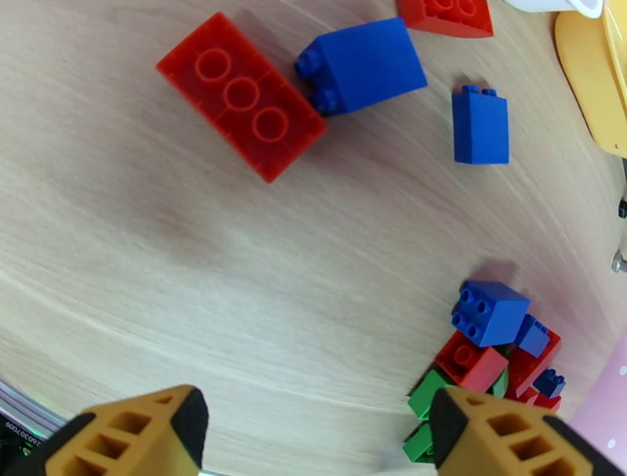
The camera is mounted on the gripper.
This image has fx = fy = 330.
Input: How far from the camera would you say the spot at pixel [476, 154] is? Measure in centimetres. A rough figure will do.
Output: Roughly 15 centimetres.
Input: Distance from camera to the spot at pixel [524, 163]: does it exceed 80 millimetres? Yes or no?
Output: yes
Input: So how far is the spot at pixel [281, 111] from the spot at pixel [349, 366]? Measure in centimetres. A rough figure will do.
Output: 14 centimetres
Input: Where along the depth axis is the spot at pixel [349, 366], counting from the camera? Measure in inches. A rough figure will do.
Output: 7 inches, roughly.
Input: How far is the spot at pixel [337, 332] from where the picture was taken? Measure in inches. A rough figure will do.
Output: Approximately 7 inches.
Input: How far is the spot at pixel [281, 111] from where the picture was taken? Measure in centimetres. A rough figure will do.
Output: 11 centimetres.
